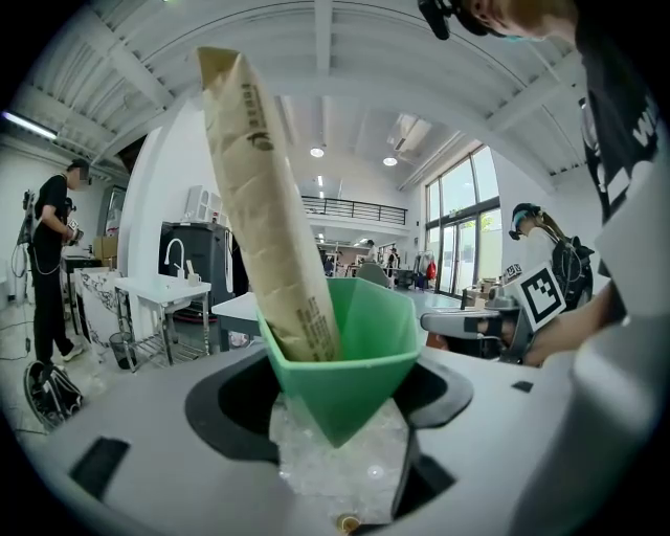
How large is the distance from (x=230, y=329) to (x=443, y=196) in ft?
21.653

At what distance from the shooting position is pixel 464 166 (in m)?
3.574

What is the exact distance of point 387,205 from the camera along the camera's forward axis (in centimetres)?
655.2

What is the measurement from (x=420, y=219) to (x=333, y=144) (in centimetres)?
463.7

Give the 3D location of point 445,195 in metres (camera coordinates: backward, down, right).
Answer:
(-4.603, -2.536, 3.871)

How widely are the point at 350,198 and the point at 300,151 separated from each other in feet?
10.010

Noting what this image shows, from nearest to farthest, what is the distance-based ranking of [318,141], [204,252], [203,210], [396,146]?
1. [204,252]
2. [203,210]
3. [396,146]
4. [318,141]

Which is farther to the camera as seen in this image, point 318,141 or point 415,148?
point 318,141

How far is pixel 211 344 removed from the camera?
1.081 m

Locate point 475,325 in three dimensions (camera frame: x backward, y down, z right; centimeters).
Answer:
(-15.1, 7.2, 17.4)

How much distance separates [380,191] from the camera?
6.468 m

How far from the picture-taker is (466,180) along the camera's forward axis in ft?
11.792

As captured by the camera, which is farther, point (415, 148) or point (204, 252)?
point (415, 148)

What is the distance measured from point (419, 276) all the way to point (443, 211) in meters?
2.507

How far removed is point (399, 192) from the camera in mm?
6518

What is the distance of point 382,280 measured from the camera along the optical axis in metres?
1.887

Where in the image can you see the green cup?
(355, 360)

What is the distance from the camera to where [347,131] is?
477.2 centimetres
